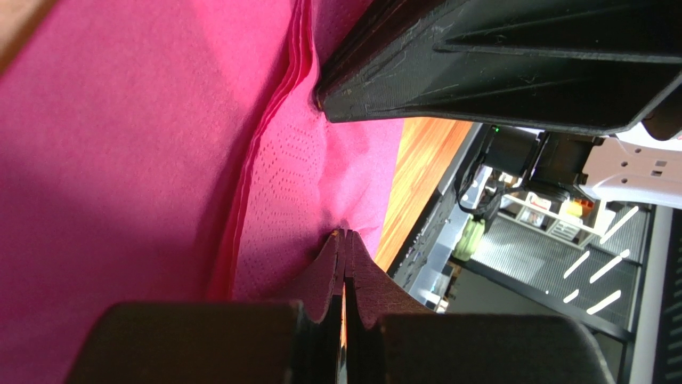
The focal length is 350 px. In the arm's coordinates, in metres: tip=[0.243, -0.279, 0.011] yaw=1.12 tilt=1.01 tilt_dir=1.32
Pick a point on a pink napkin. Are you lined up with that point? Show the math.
Pink napkin: pixel (169, 140)
Going straight down, the gripper lands at: (327, 231)
Offset right in the image ≈ -0.054 m
Offset up in the image ≈ 0.075 m
Image right, in the arm's axes = (cos(yaw), sin(yaw)) = (cos(1.12), sin(1.12)) = (0.436, 0.900)
Image up, in the arm's axes = (-sin(yaw), cos(yaw)) = (-0.900, 0.436)
Move = offset right × image right + offset up × image up = -0.054 × (0.436, 0.900) + 0.075 × (-0.900, 0.436) = (-0.091, -0.016) m
Goal = tip + move = (0.243, -0.279) + (-0.091, -0.016) = (0.152, -0.295) m
Distance to move = √((-0.091)² + (-0.016)²) = 0.092 m
Lined up (within 0.02 m)? 0.092 ≥ 0.02, so no
